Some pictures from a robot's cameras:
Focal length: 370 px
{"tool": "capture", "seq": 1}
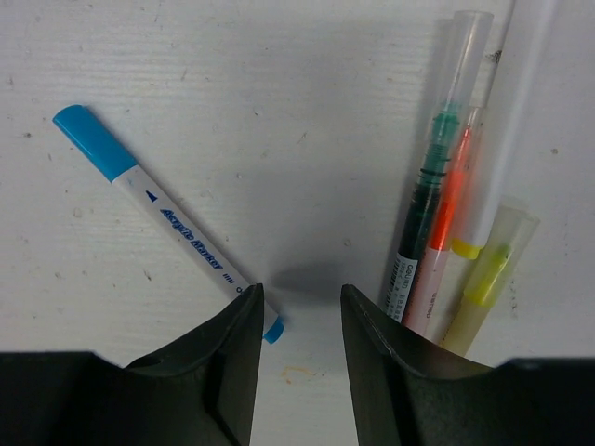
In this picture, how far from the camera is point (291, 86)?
13.0 centimeters
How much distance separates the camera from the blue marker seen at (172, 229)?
14.4 centimeters
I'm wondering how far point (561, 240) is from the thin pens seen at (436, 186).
5.9 centimeters
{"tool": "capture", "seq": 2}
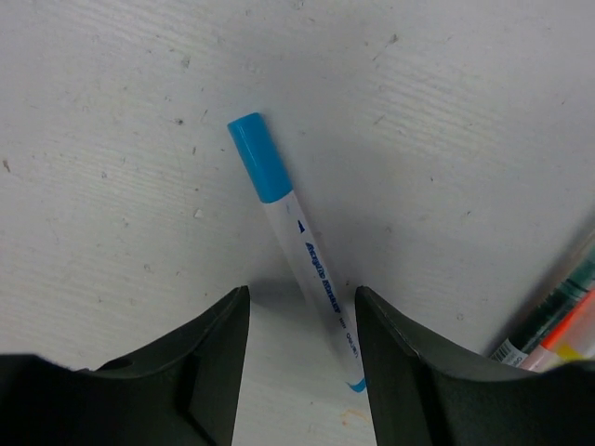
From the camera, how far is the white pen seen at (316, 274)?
14.2 centimeters
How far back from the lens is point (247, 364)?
16.8 centimeters
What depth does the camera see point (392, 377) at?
8.5 centimeters
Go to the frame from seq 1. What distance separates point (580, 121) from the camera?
12.6 centimeters
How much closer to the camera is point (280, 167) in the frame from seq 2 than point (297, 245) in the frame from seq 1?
2.3 centimeters
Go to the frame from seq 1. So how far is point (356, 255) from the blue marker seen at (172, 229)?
7.4 centimeters
